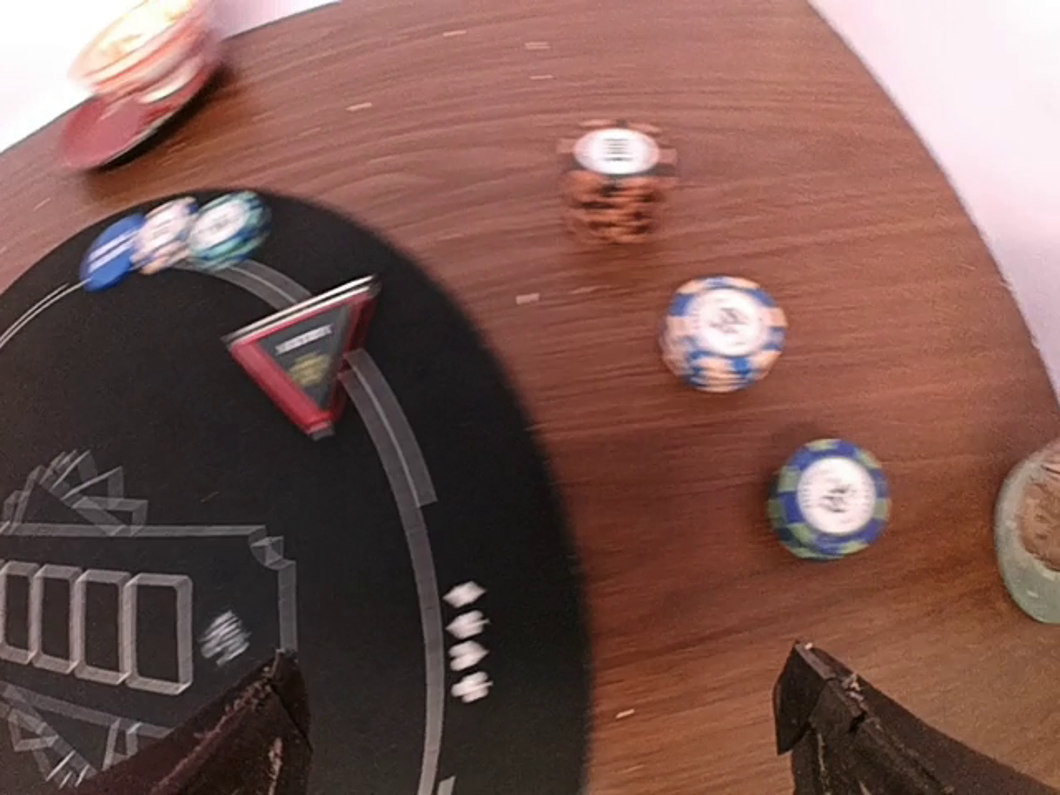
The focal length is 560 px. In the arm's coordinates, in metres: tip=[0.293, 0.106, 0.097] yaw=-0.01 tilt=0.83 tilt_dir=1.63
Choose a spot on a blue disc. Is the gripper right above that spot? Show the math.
Blue disc: at (108, 260)
Spot straight below the gripper: (569, 663)
Gap right in the image ≈ -0.256 m
Gap up in the image ≈ 0.190 m
Image right, in the arm's axes = (cos(yaw), sin(yaw)) = (cos(-0.01), sin(-0.01)) = (1.000, -0.010)
Image up, in the arm's axes = (-sin(yaw), cos(yaw)) = (0.010, 1.000)
Move = gap right × image right + gap up × image up = -0.256 × (1.000, -0.010) + 0.190 × (0.010, 1.000) = (-0.254, 0.193) m
Target = tip + move = (0.293, 0.106) + (-0.254, 0.193) = (0.039, 0.299) m
Length of the move = √((-0.254)² + 0.193²) = 0.319 m
Lined up (within 0.02 m)? 0.319 ≥ 0.02, so no
